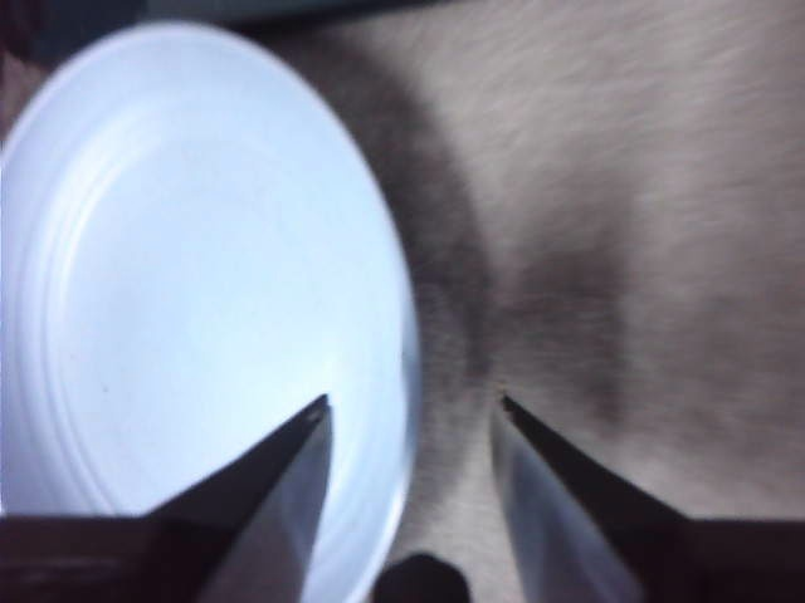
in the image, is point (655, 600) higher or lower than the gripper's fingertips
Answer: In the image, point (655, 600) appears lower than the gripper's fingertips.
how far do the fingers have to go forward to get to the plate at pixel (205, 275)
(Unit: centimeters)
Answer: 7.8 cm in the pointing direction.
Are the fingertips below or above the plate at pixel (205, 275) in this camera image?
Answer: In the camera image, the fingertips are below the plate at pixel (205, 275).
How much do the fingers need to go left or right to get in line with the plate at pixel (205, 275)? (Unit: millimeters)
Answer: Maybe 71 mm to the left.
